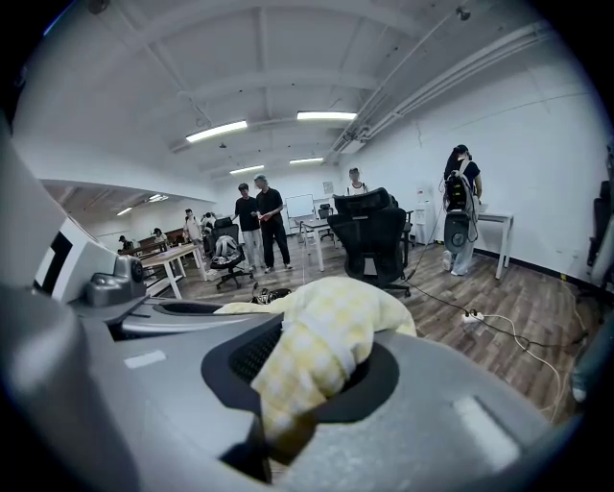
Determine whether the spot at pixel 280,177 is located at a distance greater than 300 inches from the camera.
nope

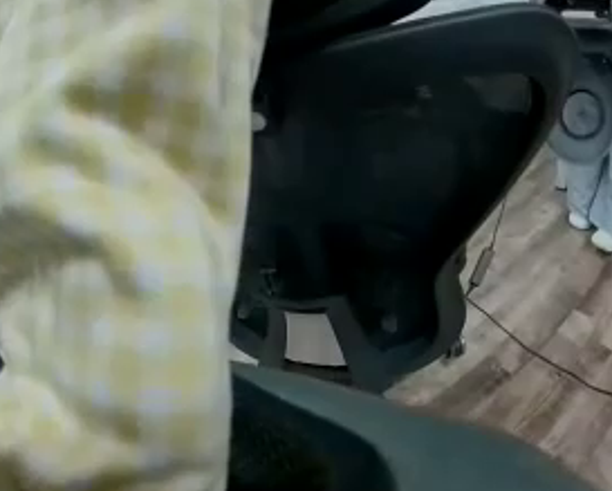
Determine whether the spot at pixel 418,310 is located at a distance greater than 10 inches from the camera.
yep

